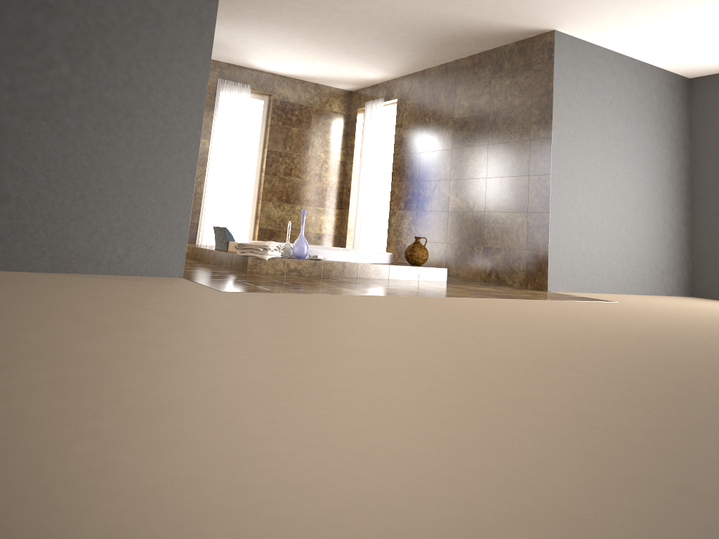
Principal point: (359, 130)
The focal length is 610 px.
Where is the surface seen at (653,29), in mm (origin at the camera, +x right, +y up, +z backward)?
(2772, 952, -5723)

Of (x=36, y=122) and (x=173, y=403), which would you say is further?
(x=36, y=122)

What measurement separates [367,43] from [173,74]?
3.26m

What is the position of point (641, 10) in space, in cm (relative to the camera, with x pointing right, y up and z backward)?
(247, 105, -531)

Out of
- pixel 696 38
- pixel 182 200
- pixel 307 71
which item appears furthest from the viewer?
pixel 307 71

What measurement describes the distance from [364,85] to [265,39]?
84.5 inches

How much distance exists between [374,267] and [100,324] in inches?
139

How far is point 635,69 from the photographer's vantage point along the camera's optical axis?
659 centimetres

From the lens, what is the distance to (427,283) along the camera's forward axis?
5167 mm

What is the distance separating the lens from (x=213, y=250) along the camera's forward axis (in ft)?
17.6

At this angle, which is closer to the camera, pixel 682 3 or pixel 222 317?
pixel 222 317

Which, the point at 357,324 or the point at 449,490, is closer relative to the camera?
the point at 449,490

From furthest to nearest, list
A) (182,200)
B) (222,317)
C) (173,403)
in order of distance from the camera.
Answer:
(182,200), (222,317), (173,403)

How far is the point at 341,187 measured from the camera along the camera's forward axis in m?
8.89

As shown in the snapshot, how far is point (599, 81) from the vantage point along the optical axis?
6236mm

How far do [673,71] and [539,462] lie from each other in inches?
272

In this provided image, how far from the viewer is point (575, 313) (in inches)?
144

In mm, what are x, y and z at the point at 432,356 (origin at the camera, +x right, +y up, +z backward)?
(227, -699, -1875)

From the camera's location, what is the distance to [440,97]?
7.31 metres

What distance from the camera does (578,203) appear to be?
231 inches

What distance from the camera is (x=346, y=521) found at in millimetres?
738

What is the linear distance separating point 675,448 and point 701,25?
531 centimetres

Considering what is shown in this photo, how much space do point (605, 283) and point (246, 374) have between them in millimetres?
5331
